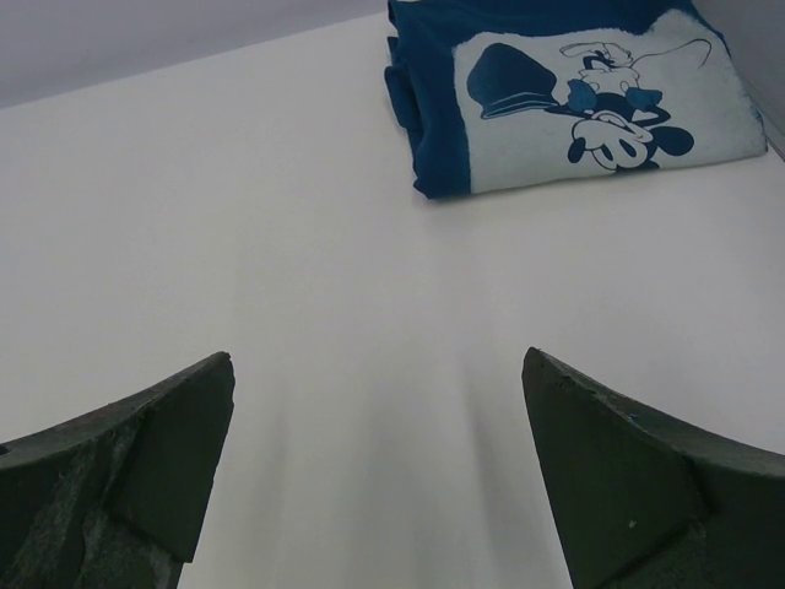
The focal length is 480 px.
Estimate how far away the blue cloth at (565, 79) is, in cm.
32.5
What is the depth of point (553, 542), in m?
0.202
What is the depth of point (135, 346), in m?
0.300
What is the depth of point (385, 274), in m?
0.297
